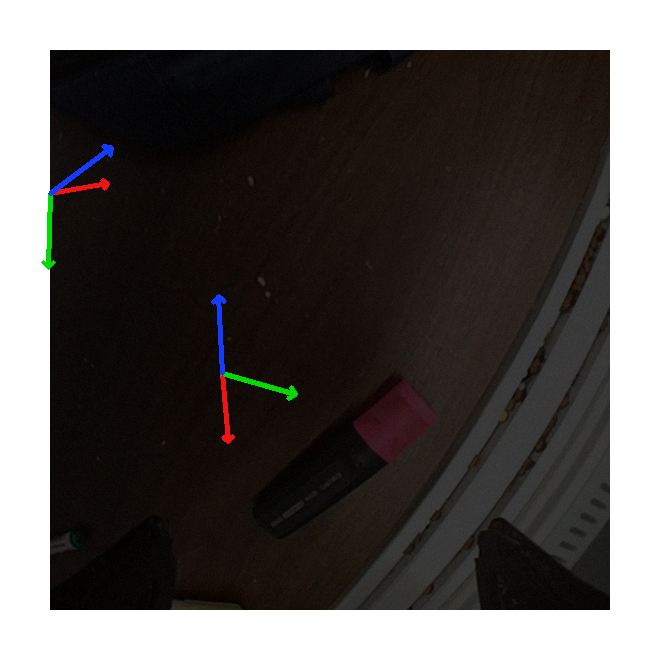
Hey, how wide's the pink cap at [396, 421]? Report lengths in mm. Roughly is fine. ~32 mm
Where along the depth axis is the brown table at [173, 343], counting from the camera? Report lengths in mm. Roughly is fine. ~191 mm
